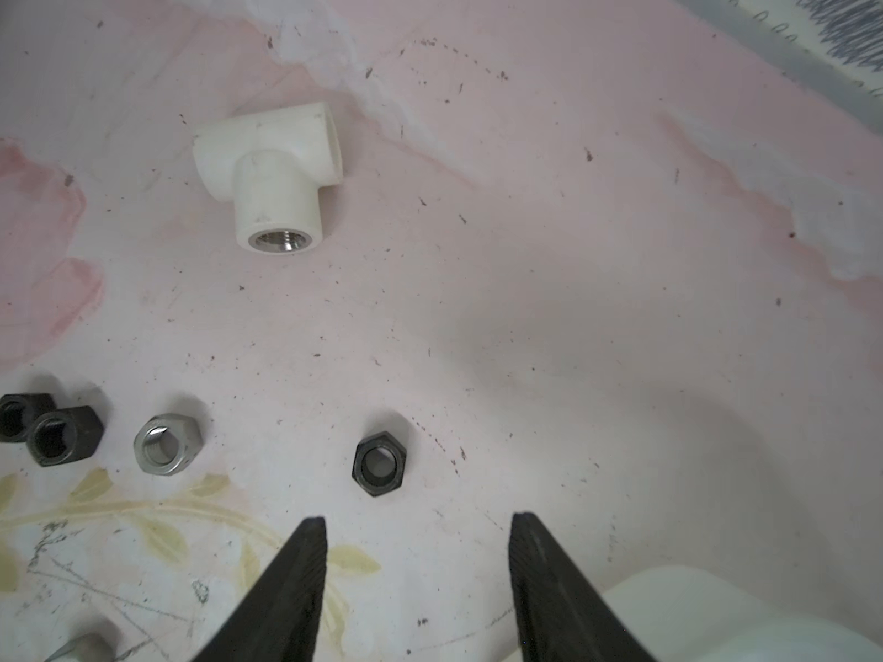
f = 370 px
**Sweeping the black hex nut @ (x=17, y=410) closer to the silver nut @ (x=168, y=442): fingers go on which side of the black hex nut @ (x=17, y=410), left or right, in the camera view?**
left

**If the two objects switched spots, which would shift left in the camera's view, the black hex nut @ (x=17, y=410) or the silver nut @ (x=168, y=442)?**
the silver nut

